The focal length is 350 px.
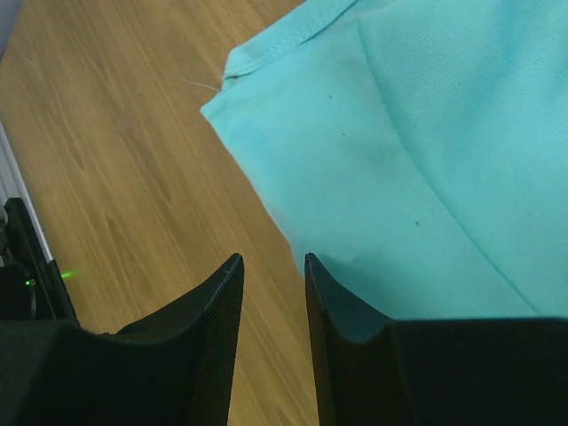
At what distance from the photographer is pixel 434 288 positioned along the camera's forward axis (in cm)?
13.6

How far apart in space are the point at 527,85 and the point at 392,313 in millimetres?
98

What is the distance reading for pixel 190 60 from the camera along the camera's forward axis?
221 millimetres

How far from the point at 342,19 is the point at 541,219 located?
11.0cm

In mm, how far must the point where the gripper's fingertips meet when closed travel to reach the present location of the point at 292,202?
33

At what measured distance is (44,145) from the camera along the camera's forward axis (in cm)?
33.6

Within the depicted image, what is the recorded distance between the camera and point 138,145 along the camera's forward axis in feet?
0.841

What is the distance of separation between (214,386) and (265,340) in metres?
0.120

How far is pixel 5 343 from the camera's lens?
0.109 feet

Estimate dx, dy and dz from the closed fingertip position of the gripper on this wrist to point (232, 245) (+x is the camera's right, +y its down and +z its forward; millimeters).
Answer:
(-27, -1, 64)

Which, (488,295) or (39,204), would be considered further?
(39,204)

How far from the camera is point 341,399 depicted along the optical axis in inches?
2.52

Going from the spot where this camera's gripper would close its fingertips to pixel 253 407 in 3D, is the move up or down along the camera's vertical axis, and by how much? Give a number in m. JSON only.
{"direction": "down", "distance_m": 0.100}

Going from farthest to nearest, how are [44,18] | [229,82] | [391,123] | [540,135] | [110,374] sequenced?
1. [44,18]
2. [229,82]
3. [391,123]
4. [540,135]
5. [110,374]

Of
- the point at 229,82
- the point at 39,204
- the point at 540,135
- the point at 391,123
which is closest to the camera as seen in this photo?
the point at 540,135

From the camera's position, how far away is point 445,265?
5.22 inches

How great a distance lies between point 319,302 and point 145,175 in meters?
0.202

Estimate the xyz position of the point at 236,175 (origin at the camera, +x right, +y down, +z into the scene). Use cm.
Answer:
(-3.0, -2.4, 20.8)

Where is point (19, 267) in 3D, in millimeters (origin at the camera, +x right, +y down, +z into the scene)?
(-268, 53, 346)

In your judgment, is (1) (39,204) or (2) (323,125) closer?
(2) (323,125)

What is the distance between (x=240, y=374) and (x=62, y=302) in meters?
0.222

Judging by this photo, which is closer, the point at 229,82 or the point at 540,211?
the point at 540,211

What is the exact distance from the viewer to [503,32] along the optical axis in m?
0.118

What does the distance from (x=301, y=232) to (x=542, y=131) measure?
101 millimetres

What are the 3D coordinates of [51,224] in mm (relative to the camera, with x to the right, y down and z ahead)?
(-233, 9, 341)

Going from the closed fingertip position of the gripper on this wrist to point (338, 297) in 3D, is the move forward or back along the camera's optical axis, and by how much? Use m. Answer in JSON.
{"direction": "back", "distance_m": 0.055}

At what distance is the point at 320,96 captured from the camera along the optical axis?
153mm
